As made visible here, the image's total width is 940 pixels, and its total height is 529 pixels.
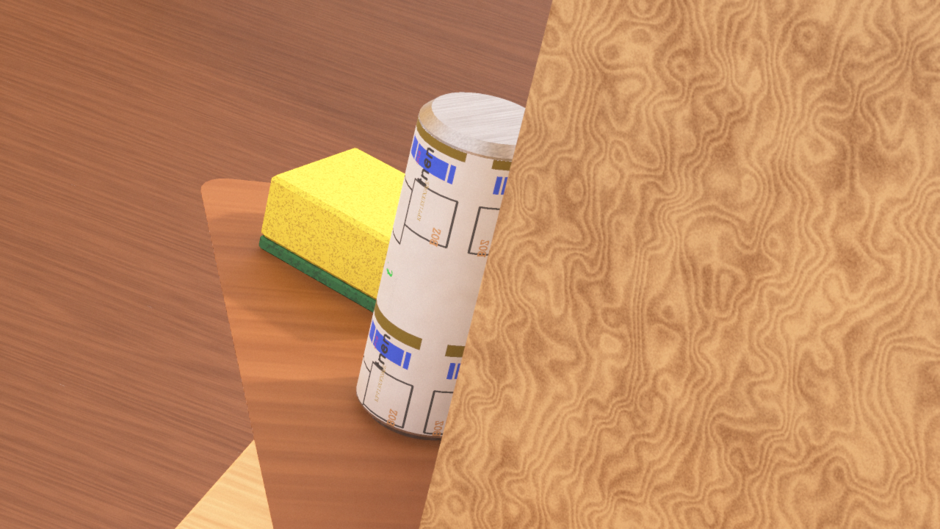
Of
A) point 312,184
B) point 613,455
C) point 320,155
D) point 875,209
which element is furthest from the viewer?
point 320,155

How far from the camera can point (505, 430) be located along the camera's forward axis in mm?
689

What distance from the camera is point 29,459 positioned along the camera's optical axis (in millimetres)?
2049

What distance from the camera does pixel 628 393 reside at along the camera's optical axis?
0.645 meters

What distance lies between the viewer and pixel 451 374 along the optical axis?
82.8 centimetres

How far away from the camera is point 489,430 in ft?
2.280

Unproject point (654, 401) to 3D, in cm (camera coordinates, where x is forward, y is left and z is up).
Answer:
(63.7, -5.6, -4.2)

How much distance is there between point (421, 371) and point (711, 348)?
23.0 centimetres

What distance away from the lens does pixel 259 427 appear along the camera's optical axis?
82.8cm

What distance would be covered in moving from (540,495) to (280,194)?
30.1 centimetres

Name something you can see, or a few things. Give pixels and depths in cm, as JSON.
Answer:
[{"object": "can", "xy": [437, 260], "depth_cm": 80.5}]

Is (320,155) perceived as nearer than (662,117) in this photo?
No

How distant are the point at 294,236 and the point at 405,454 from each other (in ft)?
0.493

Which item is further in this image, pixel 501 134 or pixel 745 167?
pixel 501 134

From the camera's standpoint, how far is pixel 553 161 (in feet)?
2.139

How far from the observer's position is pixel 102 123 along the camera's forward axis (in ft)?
9.003

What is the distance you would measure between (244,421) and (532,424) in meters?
1.539

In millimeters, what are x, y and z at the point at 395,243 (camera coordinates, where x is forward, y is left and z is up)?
(820, 29, 8)
